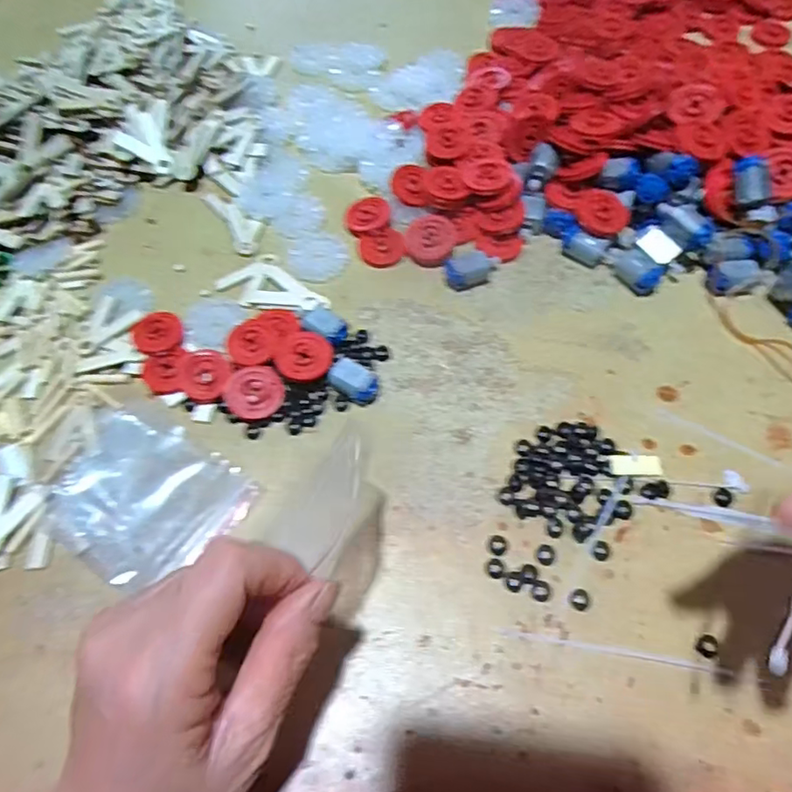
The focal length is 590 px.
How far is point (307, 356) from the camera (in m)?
0.348
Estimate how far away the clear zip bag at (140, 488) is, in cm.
32.4
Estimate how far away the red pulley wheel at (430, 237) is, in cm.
39.1
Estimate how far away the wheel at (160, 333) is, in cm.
36.5
